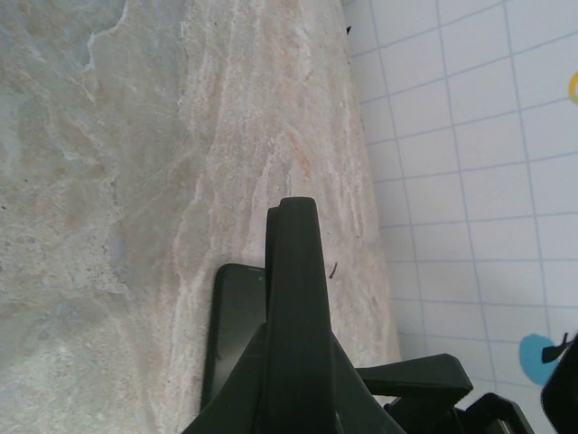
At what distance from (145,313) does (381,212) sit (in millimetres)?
469

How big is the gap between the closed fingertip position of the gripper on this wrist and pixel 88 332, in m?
0.166

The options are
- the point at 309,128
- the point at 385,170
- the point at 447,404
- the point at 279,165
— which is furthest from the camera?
the point at 385,170

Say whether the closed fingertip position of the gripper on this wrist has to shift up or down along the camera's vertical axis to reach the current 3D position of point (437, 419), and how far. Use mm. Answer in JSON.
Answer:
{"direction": "down", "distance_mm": 60}

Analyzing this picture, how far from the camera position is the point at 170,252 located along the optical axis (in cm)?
25.5

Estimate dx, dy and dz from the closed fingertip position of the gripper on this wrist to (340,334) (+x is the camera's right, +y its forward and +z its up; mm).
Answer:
(62, 334, -108)

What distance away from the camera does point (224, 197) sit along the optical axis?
0.988 ft

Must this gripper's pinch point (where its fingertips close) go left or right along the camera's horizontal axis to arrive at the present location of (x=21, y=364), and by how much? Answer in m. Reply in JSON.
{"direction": "left", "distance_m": 0.139}

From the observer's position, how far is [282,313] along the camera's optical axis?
7.1 cm

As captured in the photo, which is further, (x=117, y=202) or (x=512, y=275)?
(x=512, y=275)

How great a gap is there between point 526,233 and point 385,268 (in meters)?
0.206

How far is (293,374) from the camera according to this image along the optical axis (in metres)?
0.062

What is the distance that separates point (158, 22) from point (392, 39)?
41.0cm

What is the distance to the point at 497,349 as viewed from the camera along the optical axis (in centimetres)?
55.7

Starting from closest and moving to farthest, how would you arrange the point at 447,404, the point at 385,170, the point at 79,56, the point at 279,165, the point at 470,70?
the point at 447,404 → the point at 79,56 → the point at 279,165 → the point at 470,70 → the point at 385,170

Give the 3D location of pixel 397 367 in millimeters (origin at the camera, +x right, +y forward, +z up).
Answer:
(49, 156, -66)

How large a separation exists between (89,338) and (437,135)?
1.714ft

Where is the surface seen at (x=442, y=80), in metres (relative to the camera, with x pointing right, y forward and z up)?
(0.230, 0.522, 0.205)

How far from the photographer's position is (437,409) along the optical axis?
0.159m

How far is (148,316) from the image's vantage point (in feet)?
0.779

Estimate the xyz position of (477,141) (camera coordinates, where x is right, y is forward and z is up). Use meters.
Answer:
(0.277, 0.513, 0.113)

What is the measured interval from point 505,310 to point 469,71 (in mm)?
361

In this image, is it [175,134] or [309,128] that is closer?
[175,134]

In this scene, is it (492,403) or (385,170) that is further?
(385,170)

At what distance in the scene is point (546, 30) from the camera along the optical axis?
0.444 metres

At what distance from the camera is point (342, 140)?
0.480 meters
